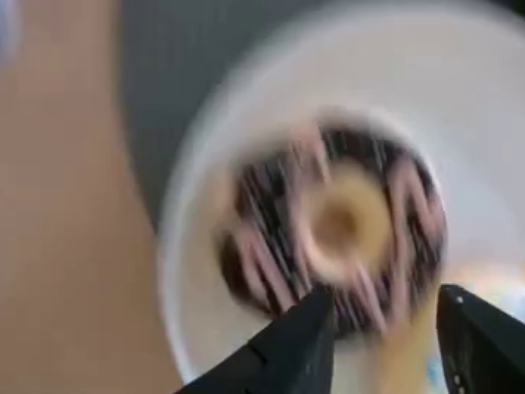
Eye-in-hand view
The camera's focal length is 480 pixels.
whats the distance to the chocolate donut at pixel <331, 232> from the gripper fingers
About 5 centimeters

